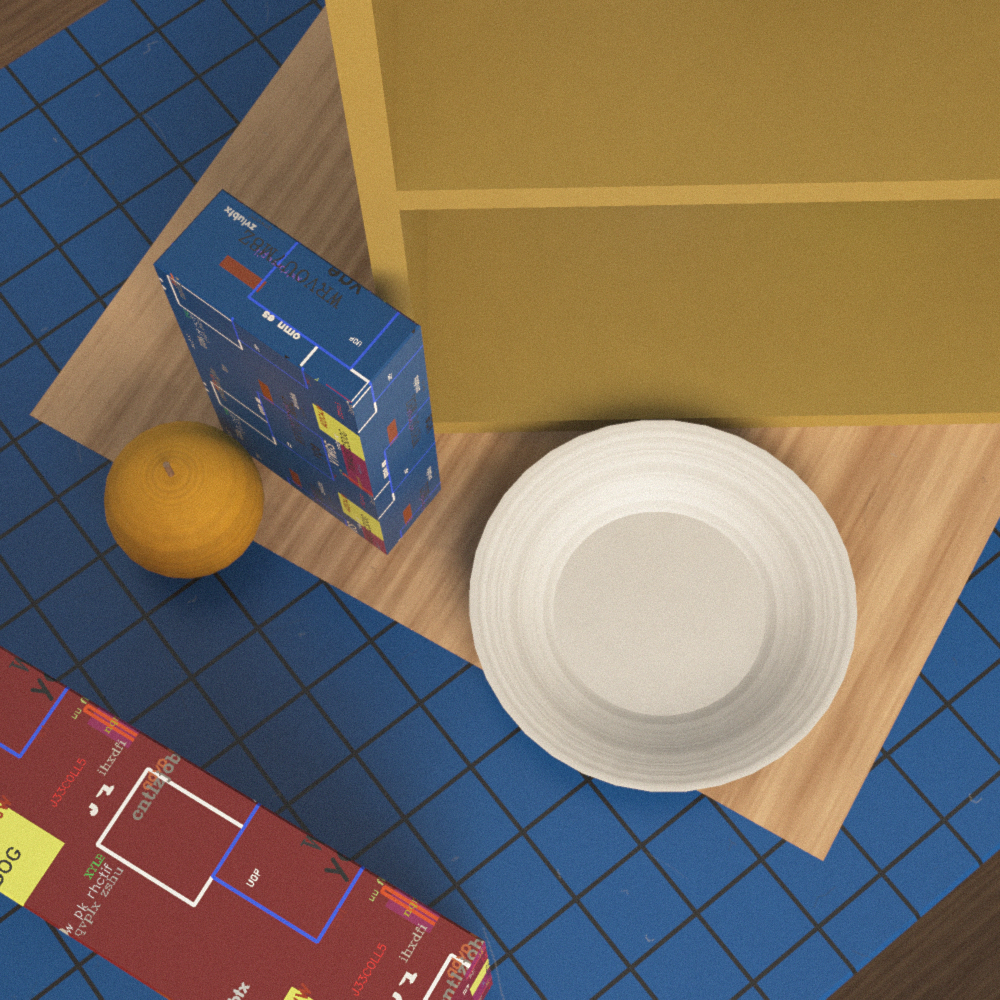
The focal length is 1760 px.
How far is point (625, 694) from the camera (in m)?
0.703
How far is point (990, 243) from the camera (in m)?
0.761
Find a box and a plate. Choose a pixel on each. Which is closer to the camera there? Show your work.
Box: at (306, 368), depth ≈ 58.3 cm
Plate: at (663, 606), depth ≈ 71.5 cm
Depths: 58.3 < 71.5
Closer to the camera: box
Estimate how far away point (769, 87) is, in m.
0.567
